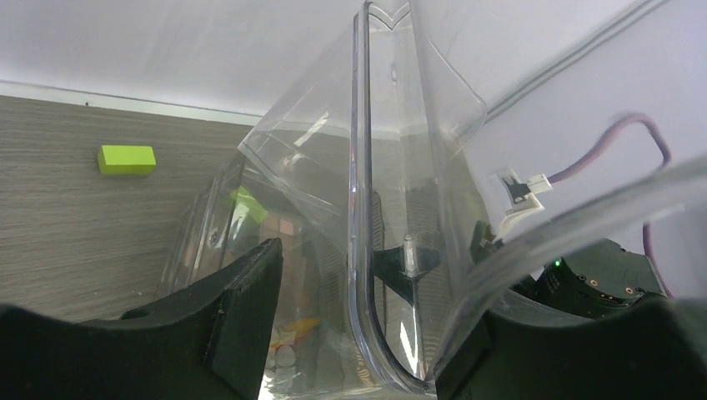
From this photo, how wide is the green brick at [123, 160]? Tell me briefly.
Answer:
3.0 centimetres
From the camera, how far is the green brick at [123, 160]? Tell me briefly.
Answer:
I'd say 38.9 centimetres.
